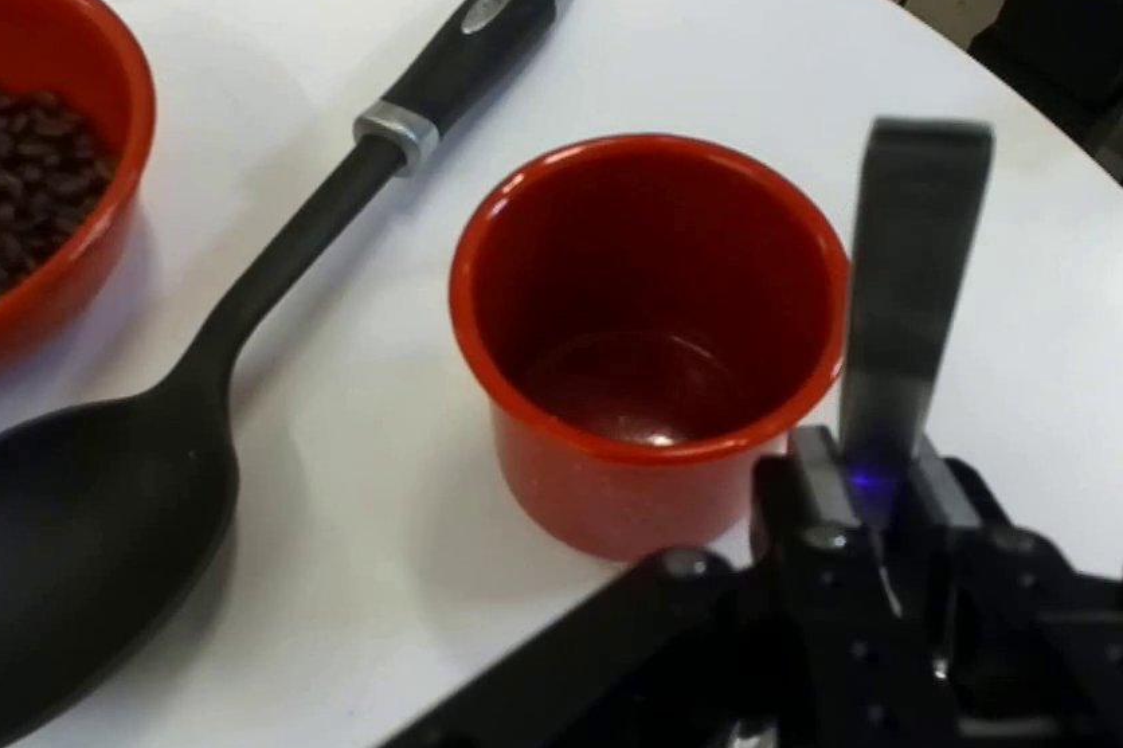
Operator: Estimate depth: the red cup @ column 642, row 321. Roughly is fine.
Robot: 30 cm
